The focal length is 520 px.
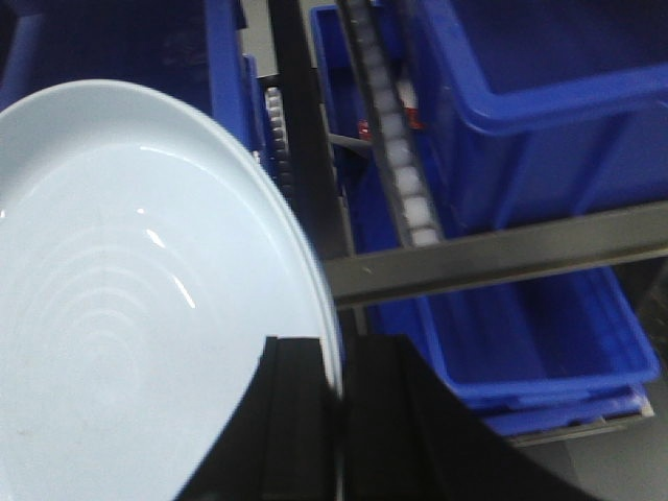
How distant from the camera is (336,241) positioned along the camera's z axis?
466 millimetres

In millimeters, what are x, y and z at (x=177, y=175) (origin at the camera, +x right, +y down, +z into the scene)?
(-44, -16, 148)

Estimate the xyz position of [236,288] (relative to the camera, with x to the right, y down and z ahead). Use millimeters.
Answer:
(-26, 16, 139)

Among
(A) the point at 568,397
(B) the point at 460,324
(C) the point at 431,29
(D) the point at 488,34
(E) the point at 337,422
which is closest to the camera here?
(E) the point at 337,422

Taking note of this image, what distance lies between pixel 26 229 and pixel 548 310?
35.95 inches

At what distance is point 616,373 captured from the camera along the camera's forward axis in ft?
2.546

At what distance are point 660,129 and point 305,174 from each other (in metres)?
0.291

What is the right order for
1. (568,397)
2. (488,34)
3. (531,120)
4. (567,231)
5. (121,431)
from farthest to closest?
1. (568,397)
2. (488,34)
3. (567,231)
4. (531,120)
5. (121,431)

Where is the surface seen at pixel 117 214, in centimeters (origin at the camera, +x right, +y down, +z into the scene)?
(-6.5, -0.5, 15.7)

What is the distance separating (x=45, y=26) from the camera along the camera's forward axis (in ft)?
2.282

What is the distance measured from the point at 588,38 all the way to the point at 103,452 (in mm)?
574

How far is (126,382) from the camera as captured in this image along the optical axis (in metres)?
0.153

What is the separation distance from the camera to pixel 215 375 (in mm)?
141

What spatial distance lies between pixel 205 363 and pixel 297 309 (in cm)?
3.4

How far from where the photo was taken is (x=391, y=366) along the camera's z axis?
9.6 centimetres

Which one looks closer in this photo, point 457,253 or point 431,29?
point 431,29

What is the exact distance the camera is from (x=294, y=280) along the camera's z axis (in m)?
0.131

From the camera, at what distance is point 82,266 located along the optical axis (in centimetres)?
16.1

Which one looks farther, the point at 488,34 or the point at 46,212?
the point at 488,34

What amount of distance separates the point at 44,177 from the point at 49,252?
0.079 ft

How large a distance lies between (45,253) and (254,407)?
0.116 meters

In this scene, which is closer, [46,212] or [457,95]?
[46,212]

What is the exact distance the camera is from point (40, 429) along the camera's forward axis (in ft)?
0.529
